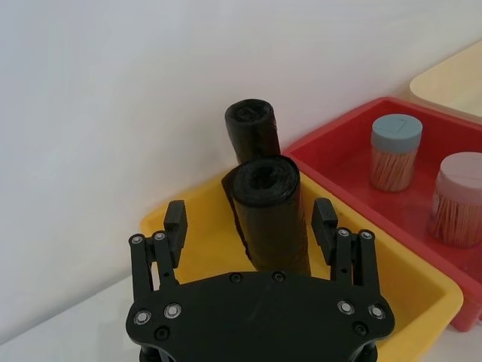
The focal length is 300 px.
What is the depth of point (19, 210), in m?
0.26
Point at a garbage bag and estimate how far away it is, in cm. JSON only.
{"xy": [265, 216], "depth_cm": 17.5}
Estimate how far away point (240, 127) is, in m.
0.25
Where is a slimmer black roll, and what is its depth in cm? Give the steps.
Location: (253, 130)
Edge pixels: (228, 135), (275, 123)
Size in pixels = √((275 - 228)² + (135 - 123)²) = 49 px
Real size ≈ 4.3 cm
Depth = focal length · real size / size in pixels = 300 · 4.3 / 49 = 26.3 cm
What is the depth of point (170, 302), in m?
0.11
